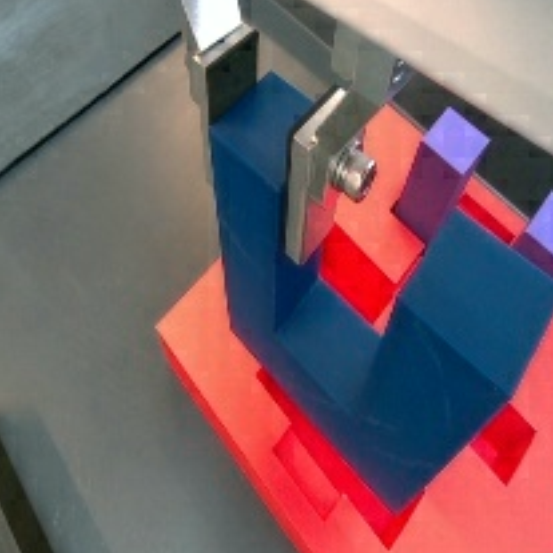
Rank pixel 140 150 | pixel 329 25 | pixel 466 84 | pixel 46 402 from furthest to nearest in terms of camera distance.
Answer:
pixel 329 25
pixel 140 150
pixel 46 402
pixel 466 84

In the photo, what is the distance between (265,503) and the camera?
27.3 centimetres

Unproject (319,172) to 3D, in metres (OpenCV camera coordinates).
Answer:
(0.011, -0.021, 0.114)

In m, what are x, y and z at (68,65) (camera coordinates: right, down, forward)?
(-0.202, -0.154, 0.390)

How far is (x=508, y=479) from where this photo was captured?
0.805 feet

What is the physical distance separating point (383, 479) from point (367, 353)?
3.8cm

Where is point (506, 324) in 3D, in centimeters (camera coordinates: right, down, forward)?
(5.5, 0.9, 10.5)

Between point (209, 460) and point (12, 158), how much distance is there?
0.920ft

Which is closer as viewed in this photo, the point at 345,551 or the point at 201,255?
the point at 345,551

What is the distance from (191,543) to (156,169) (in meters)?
0.243

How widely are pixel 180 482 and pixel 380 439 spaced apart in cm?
17.9

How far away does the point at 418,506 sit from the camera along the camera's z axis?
0.235 m

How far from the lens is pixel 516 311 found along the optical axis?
106mm

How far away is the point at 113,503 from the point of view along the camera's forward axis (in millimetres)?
274

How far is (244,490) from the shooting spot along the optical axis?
0.930ft

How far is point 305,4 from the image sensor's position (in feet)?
1.514

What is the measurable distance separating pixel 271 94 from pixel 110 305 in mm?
239

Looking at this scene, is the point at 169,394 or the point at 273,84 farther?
the point at 169,394

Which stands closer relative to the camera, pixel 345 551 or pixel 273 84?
pixel 273 84

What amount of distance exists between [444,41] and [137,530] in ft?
0.918

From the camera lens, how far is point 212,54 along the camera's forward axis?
12.5 centimetres

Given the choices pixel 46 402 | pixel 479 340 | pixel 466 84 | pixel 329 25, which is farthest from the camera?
pixel 329 25

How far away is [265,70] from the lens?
0.434m
